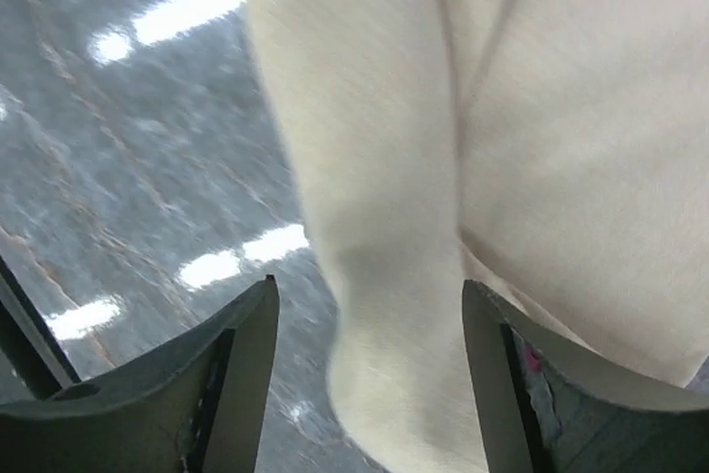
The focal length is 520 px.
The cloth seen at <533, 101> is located 9.3 centimetres from the end effector's fingertips.
